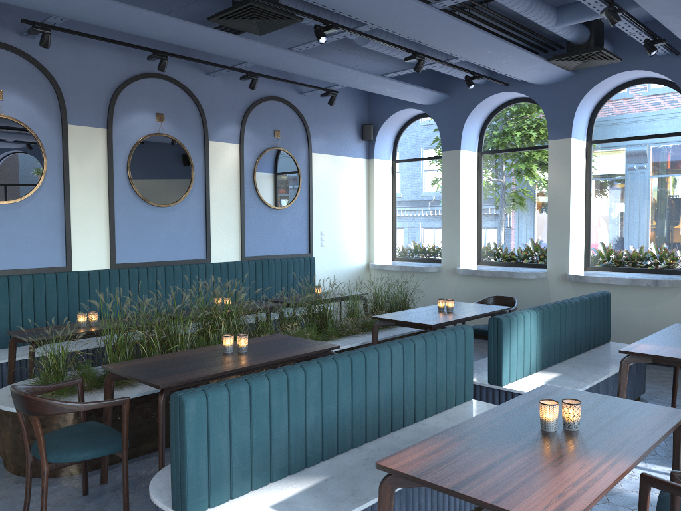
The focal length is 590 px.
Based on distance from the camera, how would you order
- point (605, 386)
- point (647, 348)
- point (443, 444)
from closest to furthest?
point (443, 444), point (647, 348), point (605, 386)

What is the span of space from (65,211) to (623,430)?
18.2ft

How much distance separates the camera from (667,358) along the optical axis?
3.85m

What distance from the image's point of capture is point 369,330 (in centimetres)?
622

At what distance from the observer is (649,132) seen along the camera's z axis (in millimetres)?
7172

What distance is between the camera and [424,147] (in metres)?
9.44

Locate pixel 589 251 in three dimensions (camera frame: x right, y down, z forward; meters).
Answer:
(3.25, -0.06, 7.70)

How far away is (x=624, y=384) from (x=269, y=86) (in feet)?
19.3

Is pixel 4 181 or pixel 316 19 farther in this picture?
pixel 4 181

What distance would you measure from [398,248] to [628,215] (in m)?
3.66

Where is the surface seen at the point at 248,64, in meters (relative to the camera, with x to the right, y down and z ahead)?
(-1.07, -2.22, 6.86)

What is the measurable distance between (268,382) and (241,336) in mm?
1418

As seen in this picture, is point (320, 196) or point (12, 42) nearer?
point (12, 42)

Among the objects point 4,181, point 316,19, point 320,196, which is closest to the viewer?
point 316,19

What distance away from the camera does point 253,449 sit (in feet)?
8.54

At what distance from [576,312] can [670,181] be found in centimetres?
296

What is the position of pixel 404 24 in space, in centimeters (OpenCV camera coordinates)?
(56, -203, 520)

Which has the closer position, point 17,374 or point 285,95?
point 17,374

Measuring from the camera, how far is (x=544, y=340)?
4.74 metres

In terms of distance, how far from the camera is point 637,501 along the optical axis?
3450 mm

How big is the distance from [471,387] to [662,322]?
3939 millimetres

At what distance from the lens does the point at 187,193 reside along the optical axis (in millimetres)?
7139

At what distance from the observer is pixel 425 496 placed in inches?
113
